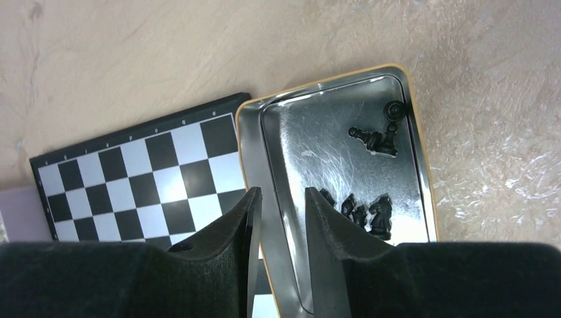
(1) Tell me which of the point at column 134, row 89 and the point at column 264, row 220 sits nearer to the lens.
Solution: The point at column 264, row 220
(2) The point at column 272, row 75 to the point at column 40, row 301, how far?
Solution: 22.7 cm
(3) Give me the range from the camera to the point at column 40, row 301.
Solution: 3.0 cm
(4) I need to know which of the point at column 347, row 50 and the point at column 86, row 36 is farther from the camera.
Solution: The point at column 86, row 36
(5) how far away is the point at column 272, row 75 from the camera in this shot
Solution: 23.9 cm
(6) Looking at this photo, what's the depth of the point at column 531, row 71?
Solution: 18.6 cm
